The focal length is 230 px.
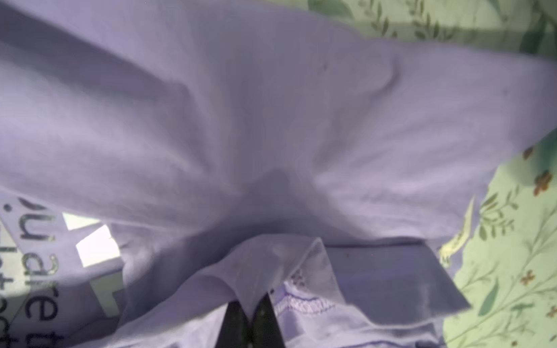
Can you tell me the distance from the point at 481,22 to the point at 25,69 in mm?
201

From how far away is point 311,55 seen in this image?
9.7cm

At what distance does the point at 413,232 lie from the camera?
0.471ft

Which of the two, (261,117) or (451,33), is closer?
(261,117)

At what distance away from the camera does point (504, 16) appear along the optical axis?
0.424ft

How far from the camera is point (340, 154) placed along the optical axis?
0.115m

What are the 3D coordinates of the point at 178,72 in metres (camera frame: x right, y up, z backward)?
(-0.039, 0.037, -0.083)

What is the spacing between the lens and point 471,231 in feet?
0.553

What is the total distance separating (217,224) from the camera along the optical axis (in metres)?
0.109

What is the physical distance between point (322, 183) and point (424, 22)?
0.288 feet

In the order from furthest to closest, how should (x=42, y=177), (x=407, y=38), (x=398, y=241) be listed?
(x=398, y=241) > (x=407, y=38) > (x=42, y=177)

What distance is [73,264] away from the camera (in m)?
0.097

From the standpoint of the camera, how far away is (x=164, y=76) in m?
0.082

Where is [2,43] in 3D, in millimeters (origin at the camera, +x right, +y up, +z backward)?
(-92, 41, -63)

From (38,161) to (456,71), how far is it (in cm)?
18.4

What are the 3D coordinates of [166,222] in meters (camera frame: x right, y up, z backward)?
(-0.051, -0.021, -0.099)

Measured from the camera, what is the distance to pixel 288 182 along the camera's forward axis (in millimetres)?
113

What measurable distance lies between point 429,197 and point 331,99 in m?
0.080

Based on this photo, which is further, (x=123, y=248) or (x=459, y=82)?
(x=459, y=82)

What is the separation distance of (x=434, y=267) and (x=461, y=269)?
0.051m

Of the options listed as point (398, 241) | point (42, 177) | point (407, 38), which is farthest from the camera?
point (398, 241)

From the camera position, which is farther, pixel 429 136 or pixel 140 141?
pixel 429 136

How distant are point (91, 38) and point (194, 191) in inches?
2.59
